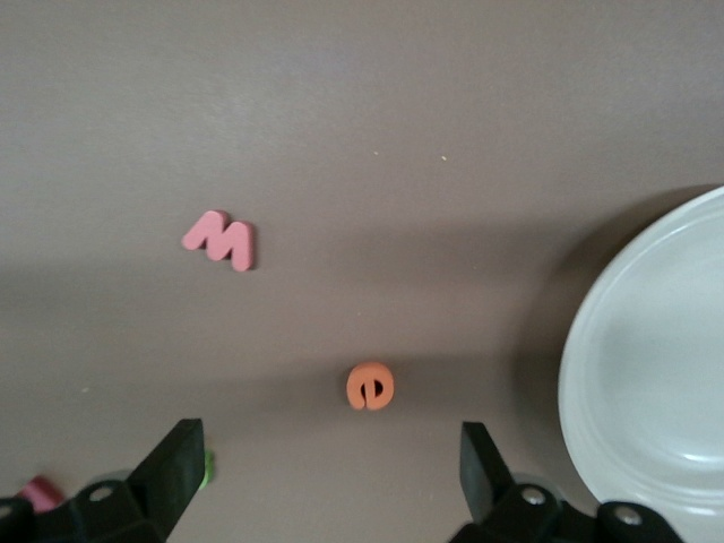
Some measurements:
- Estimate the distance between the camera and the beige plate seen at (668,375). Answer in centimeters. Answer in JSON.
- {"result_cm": 22.9}
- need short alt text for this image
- Toy letters and white dish near gripper
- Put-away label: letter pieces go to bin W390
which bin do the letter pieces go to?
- W390
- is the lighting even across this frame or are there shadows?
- It's uneven, with soft shadows across the surface and a darker one beside the round dish.
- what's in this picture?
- A gripper's two black fingers reach over a grey-brown surface with a few colourful foam-like letters and part of a white round dish on the right.
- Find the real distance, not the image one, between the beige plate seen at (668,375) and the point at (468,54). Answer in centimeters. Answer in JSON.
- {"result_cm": 19.4}
